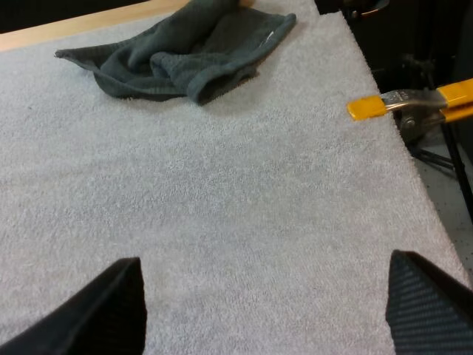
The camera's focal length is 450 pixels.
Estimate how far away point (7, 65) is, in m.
0.607
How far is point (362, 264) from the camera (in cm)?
35.2
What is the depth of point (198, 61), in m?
0.507
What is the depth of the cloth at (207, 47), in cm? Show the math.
Actual span ~ 24.8 cm
Edge pixels: (101, 88), (294, 15)
Span in the image = sqrt((294 - 101)**2 + (88 - 15)**2) = 206 px
Depth = focal length * actual span / span in the image = 450 * 24.8 / 206 = 54.2 cm
